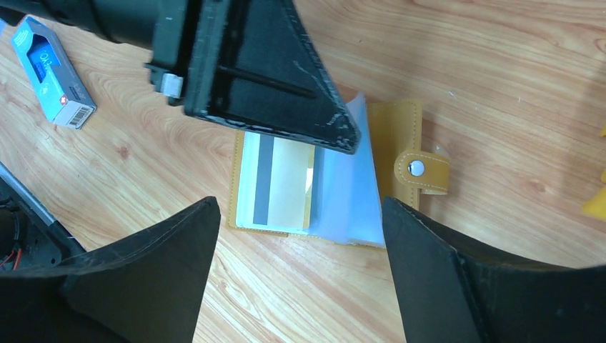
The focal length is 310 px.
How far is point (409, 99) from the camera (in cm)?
21.1
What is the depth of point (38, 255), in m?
0.347
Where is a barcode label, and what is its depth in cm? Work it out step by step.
Location: (80, 116)
Opposite edges: (71, 125), (88, 107)
Span in pixels = √((88 − 71)² + (125 − 107)²) = 25 px
Actual span ≈ 3.0 cm
Depth = focal length × actual span / span in pixels = 310 × 3.0 / 25 = 37.2 cm
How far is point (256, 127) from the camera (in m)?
0.144
